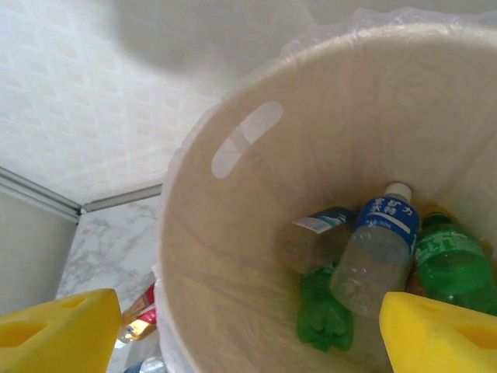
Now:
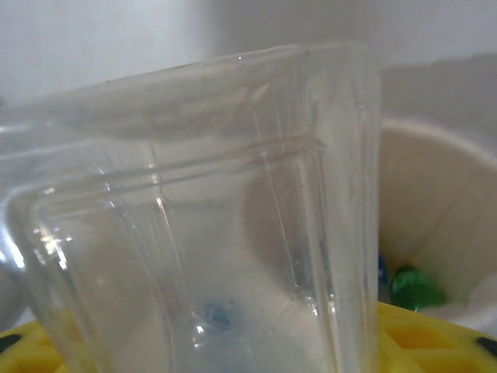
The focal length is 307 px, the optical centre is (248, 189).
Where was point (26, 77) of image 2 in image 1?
out of view
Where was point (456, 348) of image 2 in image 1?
on the gripper
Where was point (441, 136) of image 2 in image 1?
[458, 32]
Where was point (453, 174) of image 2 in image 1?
[488, 92]
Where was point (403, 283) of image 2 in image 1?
[430, 250]
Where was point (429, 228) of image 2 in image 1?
[459, 169]
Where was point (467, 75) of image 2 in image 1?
out of view
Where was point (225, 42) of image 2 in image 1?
out of view
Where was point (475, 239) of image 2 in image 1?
out of view
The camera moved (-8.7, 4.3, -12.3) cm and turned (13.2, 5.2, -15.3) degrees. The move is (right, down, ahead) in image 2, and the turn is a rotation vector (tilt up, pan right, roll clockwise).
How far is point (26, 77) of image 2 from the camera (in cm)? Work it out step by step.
In image 1: out of view, so can't triangulate
Depth ~ 60.4 cm
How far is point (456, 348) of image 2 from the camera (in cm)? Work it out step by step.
In image 1: it moves with the camera, so can't triangulate
Depth ~ 6.0 cm
